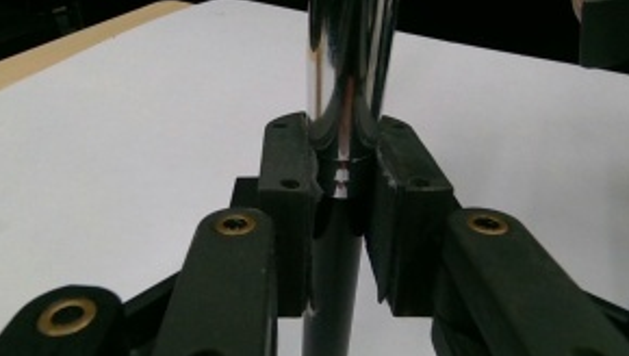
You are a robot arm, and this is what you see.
depth offset pixel 573,135 relative to pixel 144,281: 140 mm
distance camera to pixel 187,140: 338 mm
proximity winner pixel 335,111 vs pixel 76,126: pixel 335,111
pixel 322,278 camera range: 106 mm
depth at pixel 135,118: 358 mm
distance pixel 135,118 to pixel 335,111: 308 mm
